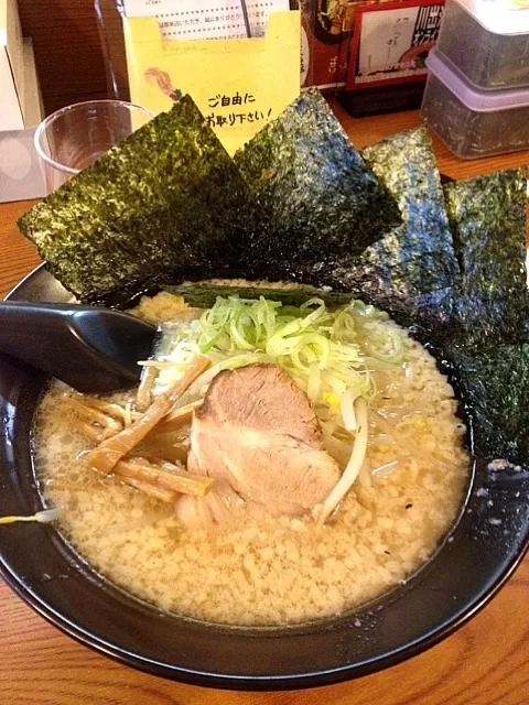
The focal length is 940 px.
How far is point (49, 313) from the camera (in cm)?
41.9
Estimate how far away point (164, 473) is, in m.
0.398
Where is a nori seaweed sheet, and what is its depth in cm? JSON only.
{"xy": [144, 213], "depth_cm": 45.5}
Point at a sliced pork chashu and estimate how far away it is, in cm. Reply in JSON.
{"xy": [262, 441], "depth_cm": 40.5}
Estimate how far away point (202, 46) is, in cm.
51.9
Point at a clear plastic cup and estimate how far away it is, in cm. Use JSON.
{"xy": [84, 136], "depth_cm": 54.4}
